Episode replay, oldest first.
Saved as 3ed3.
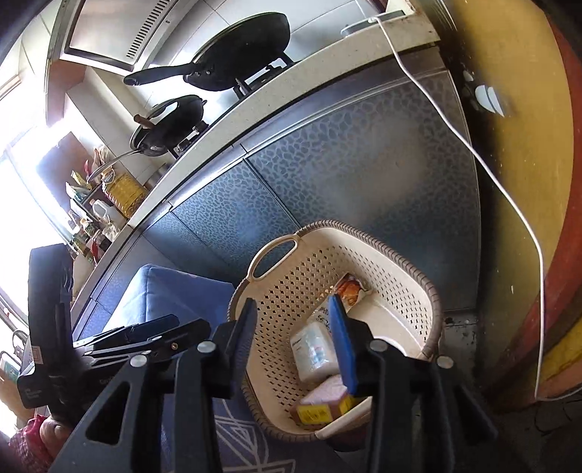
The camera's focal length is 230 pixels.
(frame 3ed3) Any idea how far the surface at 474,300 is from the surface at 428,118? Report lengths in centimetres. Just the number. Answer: 51.4
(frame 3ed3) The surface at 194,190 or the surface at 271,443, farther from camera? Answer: surface at 194,190
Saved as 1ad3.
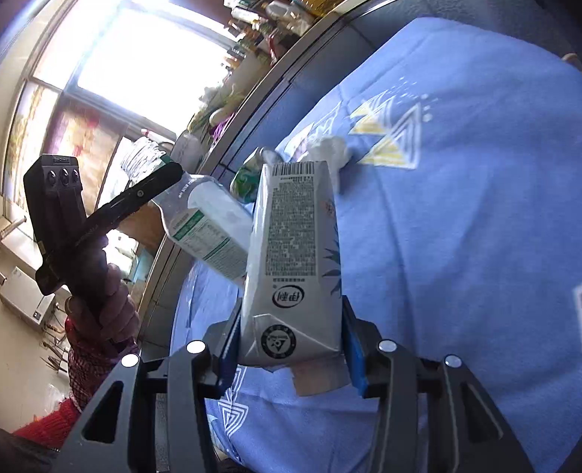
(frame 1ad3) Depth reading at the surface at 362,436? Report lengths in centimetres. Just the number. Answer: 12.9
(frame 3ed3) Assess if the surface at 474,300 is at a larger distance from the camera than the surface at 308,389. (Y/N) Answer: Y.
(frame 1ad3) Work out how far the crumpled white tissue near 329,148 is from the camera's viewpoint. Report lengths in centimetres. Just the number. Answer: 26.0
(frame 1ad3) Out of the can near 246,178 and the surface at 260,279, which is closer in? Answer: surface at 260,279
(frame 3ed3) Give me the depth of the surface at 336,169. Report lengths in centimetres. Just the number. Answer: 35.7
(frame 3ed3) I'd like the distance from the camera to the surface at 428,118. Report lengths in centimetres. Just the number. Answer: 23.5
